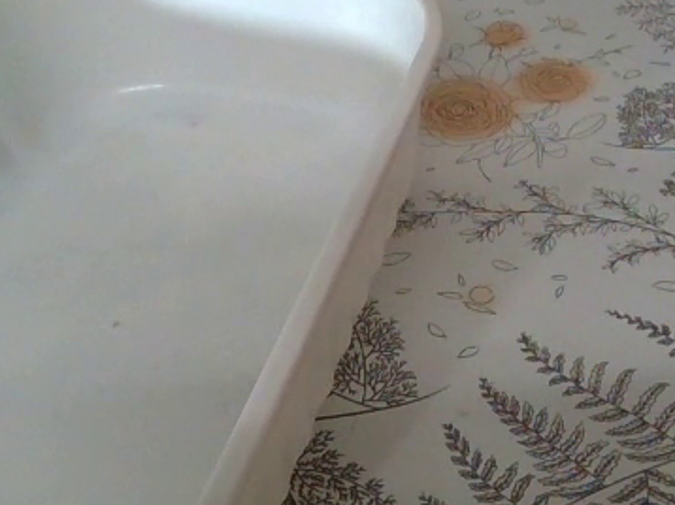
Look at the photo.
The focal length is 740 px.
| pixel column 570, row 66 observed depth | 11.9 inches. |
| pixel column 76, row 464 observed depth | 7.9 inches. |
| pixel column 517, row 2 observed depth | 13.3 inches. |
| pixel column 317, row 81 observed depth | 11.1 inches. |
| pixel column 14, row 29 observed depth | 10.6 inches. |
| pixel column 76, row 102 observed depth | 11.6 inches. |
| distance camera to pixel column 178, row 336 | 8.9 inches. |
| estimated 3D distance, pixel column 76, row 464 to pixel column 570, row 66 | 9.3 inches. |
